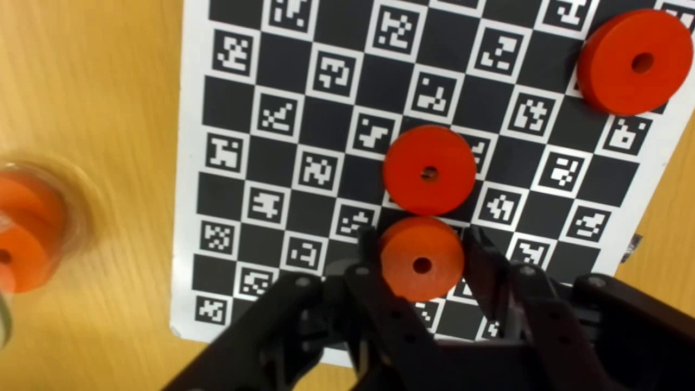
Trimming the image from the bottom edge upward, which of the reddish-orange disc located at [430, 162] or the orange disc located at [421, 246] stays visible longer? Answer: The reddish-orange disc.
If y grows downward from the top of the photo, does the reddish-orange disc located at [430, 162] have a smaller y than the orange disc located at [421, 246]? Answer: Yes.
